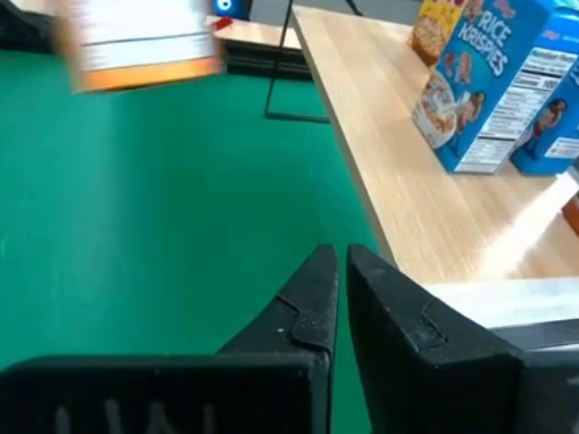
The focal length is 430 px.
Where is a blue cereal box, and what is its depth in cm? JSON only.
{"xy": [528, 29], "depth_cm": 24.4}
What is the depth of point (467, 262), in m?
0.252
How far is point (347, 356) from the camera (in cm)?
35.4
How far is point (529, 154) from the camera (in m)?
0.325
